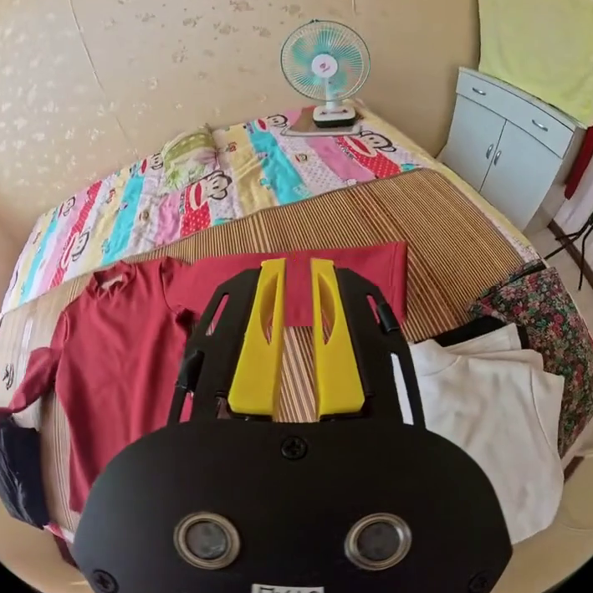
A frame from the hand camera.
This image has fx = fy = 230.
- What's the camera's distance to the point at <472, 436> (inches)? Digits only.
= 8.6
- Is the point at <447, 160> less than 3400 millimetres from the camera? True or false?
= True.
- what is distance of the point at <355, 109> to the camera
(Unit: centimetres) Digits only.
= 94.4
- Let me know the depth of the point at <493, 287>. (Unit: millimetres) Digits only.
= 435
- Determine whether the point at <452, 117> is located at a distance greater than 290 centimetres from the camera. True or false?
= False.
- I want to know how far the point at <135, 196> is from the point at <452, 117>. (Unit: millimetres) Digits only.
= 2108
